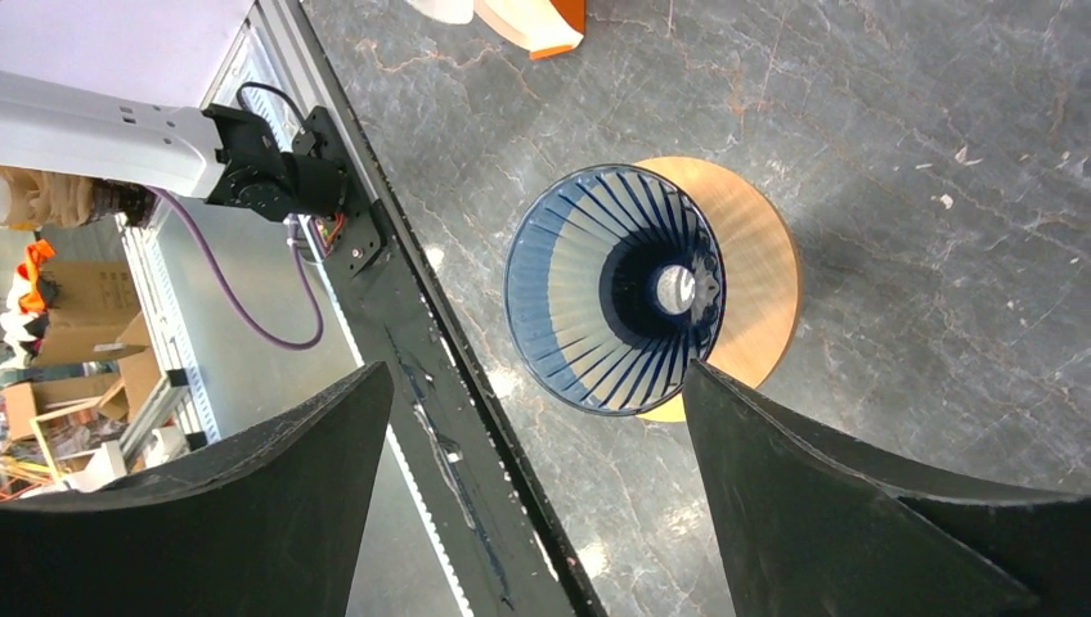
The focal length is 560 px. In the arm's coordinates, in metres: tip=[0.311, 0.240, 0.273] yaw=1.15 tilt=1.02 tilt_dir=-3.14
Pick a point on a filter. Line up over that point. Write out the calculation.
Filter: at (615, 286)
Going straight down, the gripper lands at: (668, 352)
Gap right in the image ≈ -0.034 m
Gap up in the image ≈ 0.031 m
Image right, in the arm's axes = (cos(yaw), sin(yaw)) = (cos(1.15), sin(1.15)) = (0.408, 0.913)
Image up, in the arm's axes = (-sin(yaw), cos(yaw)) = (-0.913, 0.408)
Move = gap right × image right + gap up × image up = -0.034 × (0.408, 0.913) + 0.031 × (-0.913, 0.408) = (-0.042, -0.018) m
Goal = tip + move = (0.311, 0.240) + (-0.042, -0.018) = (0.269, 0.222) m
Distance to move = √((-0.042)² + (-0.018)²) = 0.046 m
Lined up before moving (within 0.02 m)? 0.046 ≥ 0.02, so no
